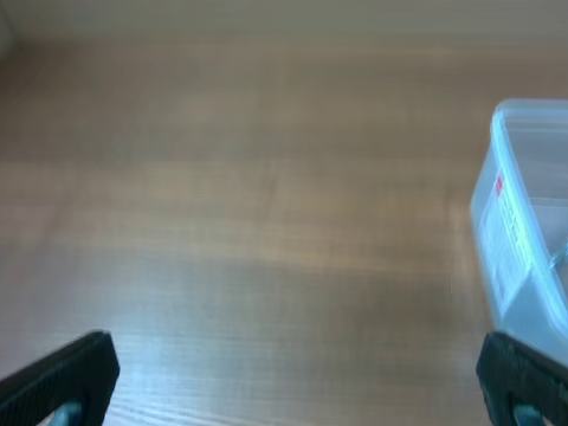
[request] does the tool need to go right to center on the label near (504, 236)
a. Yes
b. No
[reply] a
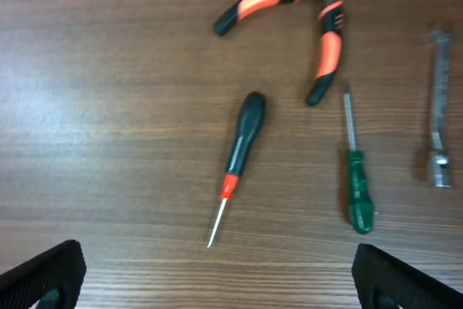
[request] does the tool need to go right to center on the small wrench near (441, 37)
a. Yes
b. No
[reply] a
